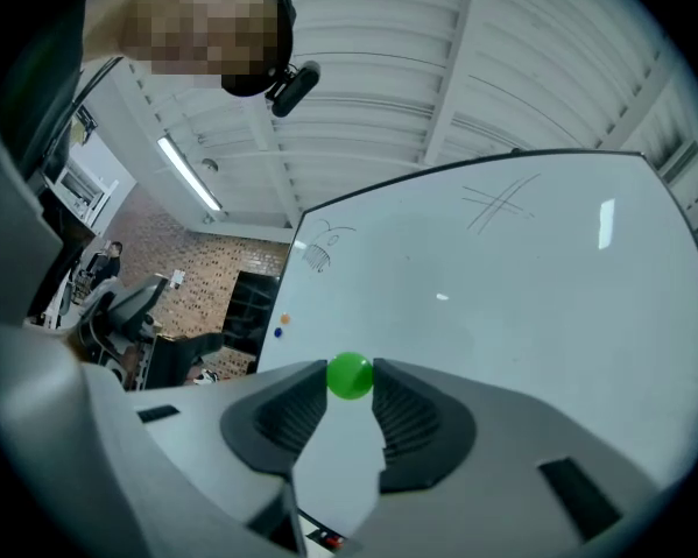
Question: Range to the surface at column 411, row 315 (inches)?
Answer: roughly 11.9 inches

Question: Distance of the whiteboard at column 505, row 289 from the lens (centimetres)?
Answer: roughly 23.0 centimetres

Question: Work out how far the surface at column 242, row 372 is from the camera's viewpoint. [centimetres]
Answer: roughly 214.2 centimetres

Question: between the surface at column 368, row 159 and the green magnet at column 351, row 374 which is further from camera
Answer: the surface at column 368, row 159

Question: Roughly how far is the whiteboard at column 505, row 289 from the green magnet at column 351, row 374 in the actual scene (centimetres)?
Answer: roughly 28.2 centimetres

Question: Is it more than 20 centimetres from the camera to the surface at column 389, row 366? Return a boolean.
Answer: false

